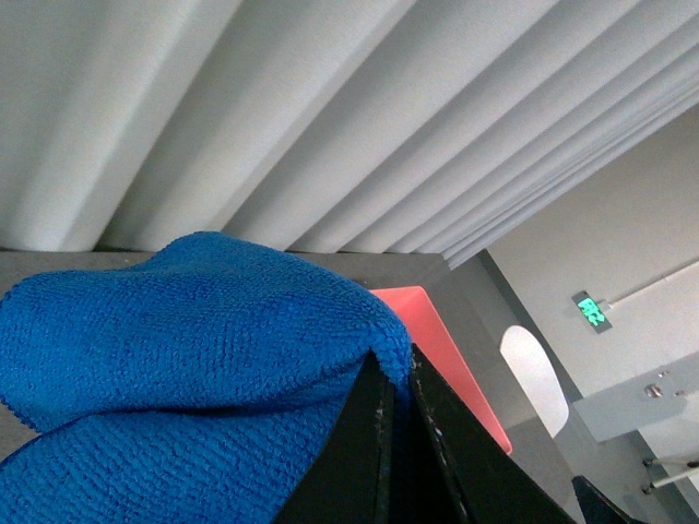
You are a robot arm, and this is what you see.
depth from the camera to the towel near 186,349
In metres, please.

0.104 m

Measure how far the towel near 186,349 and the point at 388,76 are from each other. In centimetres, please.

49.7 cm

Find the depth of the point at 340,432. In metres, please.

0.070 m

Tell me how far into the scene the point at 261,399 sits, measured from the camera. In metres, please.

0.097 m

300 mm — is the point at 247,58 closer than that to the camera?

no

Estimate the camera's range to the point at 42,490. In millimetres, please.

100 mm

